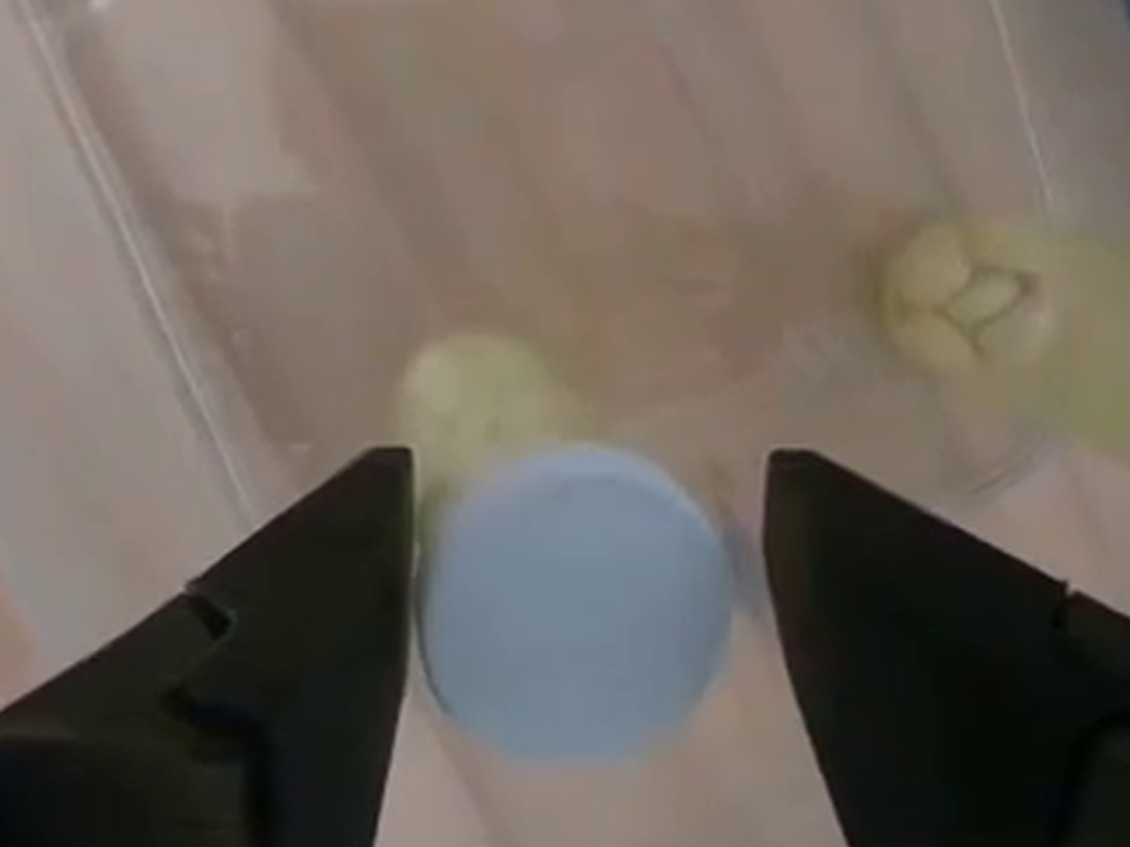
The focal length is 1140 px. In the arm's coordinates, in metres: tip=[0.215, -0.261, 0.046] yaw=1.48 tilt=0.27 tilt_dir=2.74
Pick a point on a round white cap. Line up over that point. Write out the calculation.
Round white cap: pixel (578, 558)
Spot straight below the gripper: (604, 488)
Error right in the image ≈ -0.006 m
Error up in the image ≈ 0.000 m
Image right, in the arm's axes = (cos(yaw), sin(yaw)) = (cos(1.48), sin(1.48)) = (0.091, 0.996)
Image up, in the arm's axes = (-sin(yaw), cos(yaw)) = (-0.996, 0.091)
Move = error right * image right + error up * image up = -0.006 * (0.091, 0.996) + 0.000 * (-0.996, 0.091) = (-0.001, -0.006) m
New position = tip + move = (0.215, -0.261) + (-0.001, -0.006) = (0.214, -0.267) m
Length of the move = sqrt((-0.001)^2 + (-0.006)^2) = 0.006 m
Lined up before moving (within 0.02 m)? 0.006 < 0.02, so yes
